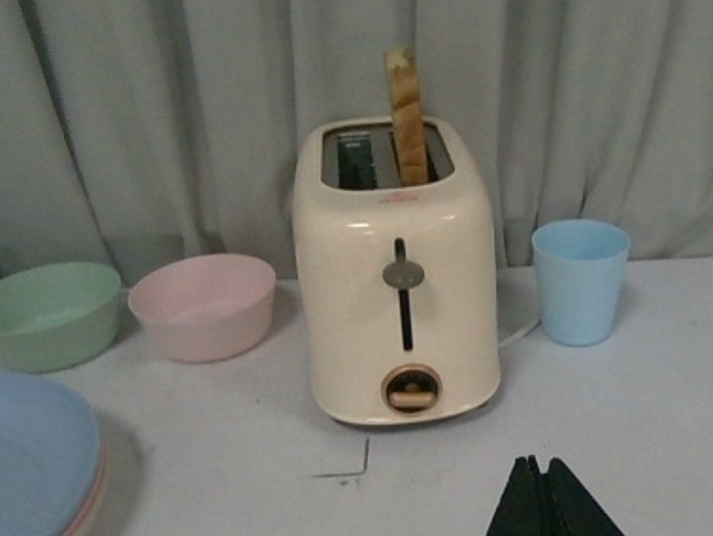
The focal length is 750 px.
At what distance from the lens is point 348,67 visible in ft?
2.040

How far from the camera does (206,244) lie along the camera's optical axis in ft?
2.353

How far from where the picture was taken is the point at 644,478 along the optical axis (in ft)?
1.476

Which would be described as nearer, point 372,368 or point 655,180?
point 372,368

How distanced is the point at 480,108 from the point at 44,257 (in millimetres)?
409

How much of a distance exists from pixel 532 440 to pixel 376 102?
307 mm

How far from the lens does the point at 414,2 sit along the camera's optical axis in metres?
0.595

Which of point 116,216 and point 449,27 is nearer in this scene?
point 449,27

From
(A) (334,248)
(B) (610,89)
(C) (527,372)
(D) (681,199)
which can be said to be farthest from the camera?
(D) (681,199)

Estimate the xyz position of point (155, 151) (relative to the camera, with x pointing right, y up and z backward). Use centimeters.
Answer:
(-16.4, 9.5, -64.9)

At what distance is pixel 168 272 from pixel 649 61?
0.444 meters

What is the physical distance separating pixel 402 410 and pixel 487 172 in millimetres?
242

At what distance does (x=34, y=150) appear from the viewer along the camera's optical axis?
655 millimetres

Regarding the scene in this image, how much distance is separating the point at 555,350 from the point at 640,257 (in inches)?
7.24

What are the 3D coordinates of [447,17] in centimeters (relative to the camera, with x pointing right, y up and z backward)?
(7.1, 19.1, -57.8)

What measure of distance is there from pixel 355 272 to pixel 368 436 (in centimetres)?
12.5

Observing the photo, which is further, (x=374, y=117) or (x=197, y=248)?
(x=197, y=248)

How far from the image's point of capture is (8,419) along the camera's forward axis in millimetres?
543

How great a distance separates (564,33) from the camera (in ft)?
1.943

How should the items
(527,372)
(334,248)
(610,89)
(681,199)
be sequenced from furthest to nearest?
(681,199) > (610,89) > (527,372) > (334,248)

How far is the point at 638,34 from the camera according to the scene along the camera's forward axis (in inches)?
23.00

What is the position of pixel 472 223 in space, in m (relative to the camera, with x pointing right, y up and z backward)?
(0.071, 0.027, -0.459)

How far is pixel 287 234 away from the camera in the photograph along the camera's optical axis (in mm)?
696
